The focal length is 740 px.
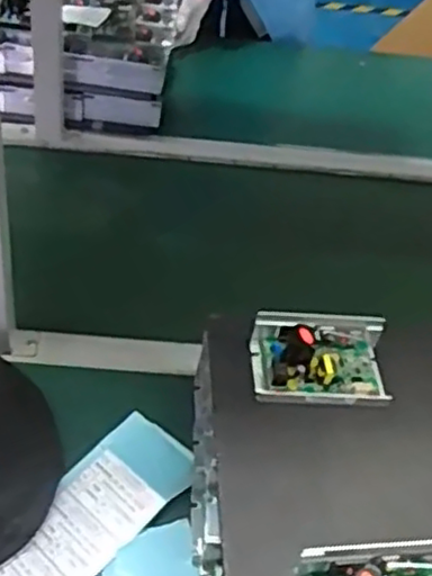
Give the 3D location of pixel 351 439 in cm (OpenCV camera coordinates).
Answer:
(12.5, 14.0, 70.0)

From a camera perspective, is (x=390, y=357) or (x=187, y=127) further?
(x=187, y=127)

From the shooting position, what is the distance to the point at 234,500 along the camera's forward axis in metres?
0.66

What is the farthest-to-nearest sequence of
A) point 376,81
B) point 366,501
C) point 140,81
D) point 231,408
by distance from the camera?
point 376,81 > point 140,81 > point 231,408 > point 366,501

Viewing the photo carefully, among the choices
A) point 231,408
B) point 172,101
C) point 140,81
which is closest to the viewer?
point 231,408

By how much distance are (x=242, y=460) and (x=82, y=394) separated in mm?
257

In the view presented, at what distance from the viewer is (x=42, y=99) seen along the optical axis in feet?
4.05

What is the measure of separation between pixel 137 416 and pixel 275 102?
91.4 centimetres

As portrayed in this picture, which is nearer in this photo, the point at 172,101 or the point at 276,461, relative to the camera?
the point at 276,461

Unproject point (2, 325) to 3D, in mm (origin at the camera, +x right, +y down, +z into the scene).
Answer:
(-258, 45, 884)

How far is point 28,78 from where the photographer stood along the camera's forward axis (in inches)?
47.92

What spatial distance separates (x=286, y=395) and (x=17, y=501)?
28.8cm

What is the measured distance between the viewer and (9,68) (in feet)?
3.96

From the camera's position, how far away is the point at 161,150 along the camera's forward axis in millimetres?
1240

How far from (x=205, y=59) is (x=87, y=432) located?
0.96 m

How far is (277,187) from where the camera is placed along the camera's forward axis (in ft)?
4.13

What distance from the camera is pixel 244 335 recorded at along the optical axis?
782 millimetres

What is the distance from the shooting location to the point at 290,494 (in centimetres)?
66.2

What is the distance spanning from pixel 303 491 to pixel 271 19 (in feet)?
4.16

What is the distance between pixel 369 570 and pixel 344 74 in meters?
1.23

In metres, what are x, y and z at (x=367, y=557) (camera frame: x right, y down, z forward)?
(0.116, 0.207, 0.586)

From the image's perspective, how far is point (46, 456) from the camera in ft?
2.58
